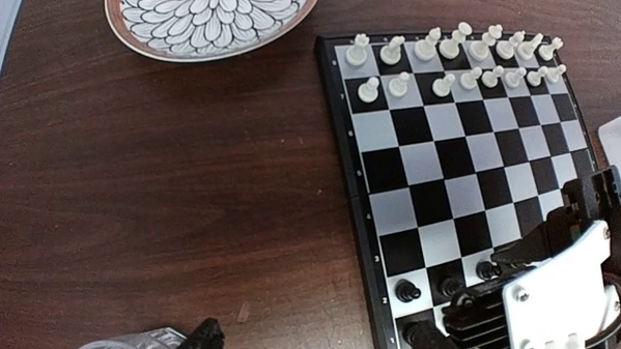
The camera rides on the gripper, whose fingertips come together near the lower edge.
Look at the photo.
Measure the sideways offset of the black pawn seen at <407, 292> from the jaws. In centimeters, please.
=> 6.5 centimeters right
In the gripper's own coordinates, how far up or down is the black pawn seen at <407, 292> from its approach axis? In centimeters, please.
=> 9.9 centimeters down
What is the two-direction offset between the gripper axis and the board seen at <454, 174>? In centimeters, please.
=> 11.0 centimeters right, 3.6 centimeters down
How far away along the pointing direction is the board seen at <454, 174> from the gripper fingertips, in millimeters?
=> 176 millimeters
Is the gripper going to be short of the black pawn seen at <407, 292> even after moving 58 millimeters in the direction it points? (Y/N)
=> Y
